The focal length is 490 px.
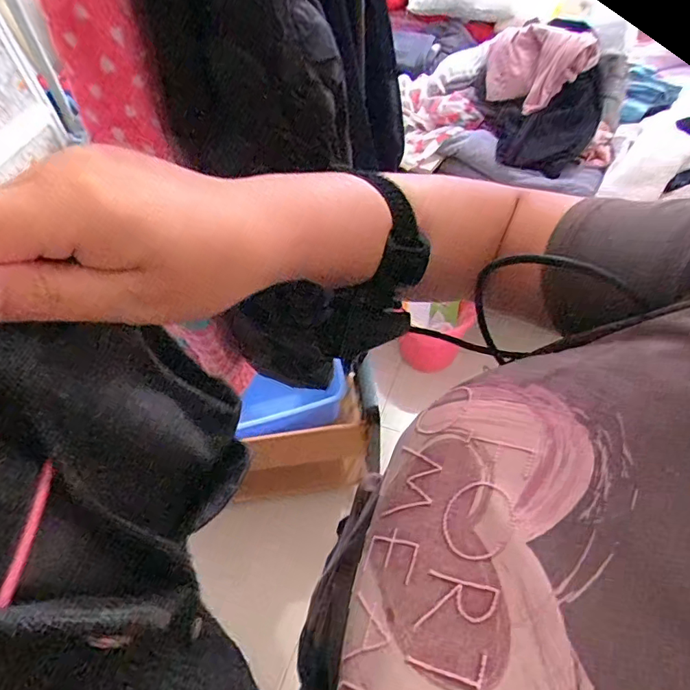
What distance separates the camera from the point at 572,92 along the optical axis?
1019 millimetres

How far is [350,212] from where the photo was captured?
0.898 ft

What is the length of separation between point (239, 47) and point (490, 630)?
0.480 m

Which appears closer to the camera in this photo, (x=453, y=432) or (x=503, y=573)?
(x=503, y=573)

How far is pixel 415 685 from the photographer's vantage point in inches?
7.69

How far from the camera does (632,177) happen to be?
1.029 m

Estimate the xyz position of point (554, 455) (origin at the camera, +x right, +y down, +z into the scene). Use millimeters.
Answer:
(95, 50, 222)

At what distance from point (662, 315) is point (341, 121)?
0.325m

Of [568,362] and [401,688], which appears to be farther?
[568,362]

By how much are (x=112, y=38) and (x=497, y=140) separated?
0.983 meters

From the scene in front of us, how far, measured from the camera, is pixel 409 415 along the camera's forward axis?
146.2 cm

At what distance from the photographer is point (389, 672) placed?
0.668ft

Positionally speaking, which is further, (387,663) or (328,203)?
(328,203)

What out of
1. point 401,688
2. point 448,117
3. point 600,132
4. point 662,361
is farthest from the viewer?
point 448,117

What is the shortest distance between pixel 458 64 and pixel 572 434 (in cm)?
117.8

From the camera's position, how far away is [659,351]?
22.4 centimetres

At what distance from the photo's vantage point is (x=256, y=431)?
110.6 centimetres

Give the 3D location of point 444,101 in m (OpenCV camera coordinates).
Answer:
(0.247, -0.601, 1.209)

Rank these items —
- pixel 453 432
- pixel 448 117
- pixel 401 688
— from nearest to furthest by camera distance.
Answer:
pixel 401 688
pixel 453 432
pixel 448 117

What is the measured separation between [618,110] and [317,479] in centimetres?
115.9

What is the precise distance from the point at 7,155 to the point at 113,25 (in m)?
1.234

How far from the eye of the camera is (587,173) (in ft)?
3.650

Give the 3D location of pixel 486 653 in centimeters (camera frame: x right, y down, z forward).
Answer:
(5.5, 12.0, 19.1)
